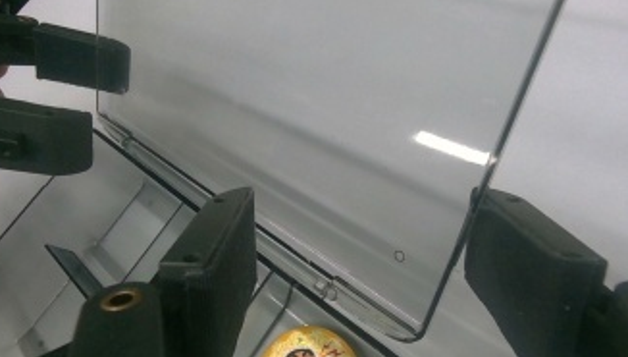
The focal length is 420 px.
Please tell me the depth of the spot at (41, 10) as seen from the camera. No need to be exact.
40 cm
From where this photo was taken, how far away is the spot at (89, 276)? No need to be exact.
21 cm
What's the distance from my viewpoint to the spot at (141, 315)? No need to be exact.
6 cm
Which would the camera see as farther away: the spot at (507, 315) or the spot at (97, 207)?
the spot at (97, 207)
What's the distance to the spot at (116, 224) from the camera position? No need to be exact.
23 cm
